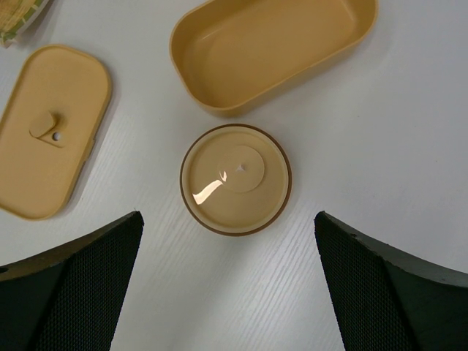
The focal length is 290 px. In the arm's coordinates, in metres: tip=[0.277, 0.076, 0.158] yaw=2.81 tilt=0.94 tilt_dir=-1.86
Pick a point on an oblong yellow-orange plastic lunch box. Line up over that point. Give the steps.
Oblong yellow-orange plastic lunch box: pixel (278, 44)
Where the gripper would land: (237, 208)
Offset right in the picture ≈ 0.041 m
Offset up in the picture ≈ 0.169 m
Picture right, in the arm's axes = (cos(yaw), sin(yaw)) = (cos(2.81), sin(2.81)) = (-0.946, 0.326)
Picture up, in the arm's axes = (-sin(yaw), cos(yaw)) = (-0.326, -0.946)
Move = offset right × picture right + offset up × picture up = 0.041 × (-0.946, 0.326) + 0.169 × (-0.326, -0.946) = (-0.094, -0.147) m
Goal = tip + move = (0.277, 0.076) + (-0.094, -0.147) = (0.183, -0.071) m
Length of the move = √((-0.094)² + (-0.147)²) = 0.174 m
Lined up to begin with (within 0.02 m)? 0.174 ≥ 0.02, so no
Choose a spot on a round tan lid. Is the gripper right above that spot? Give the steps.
Round tan lid: pixel (235, 179)
Where the gripper would land: (237, 208)
Offset right in the picture ≈ -0.002 m
Offset up in the picture ≈ 0.028 m
Picture right, in the arm's axes = (cos(yaw), sin(yaw)) = (cos(2.81), sin(2.81)) = (-0.946, 0.326)
Picture up, in the arm's axes = (-sin(yaw), cos(yaw)) = (-0.326, -0.946)
Move = offset right × picture right + offset up × picture up = -0.002 × (-0.946, 0.326) + 0.028 × (-0.326, -0.946) = (-0.007, -0.027) m
Goal = tip + move = (0.277, 0.076) + (-0.007, -0.027) = (0.270, 0.049) m
Length of the move = √((-0.007)² + (-0.027)²) = 0.028 m
Lined up (within 0.02 m)? 0.028 ≥ 0.02, so no
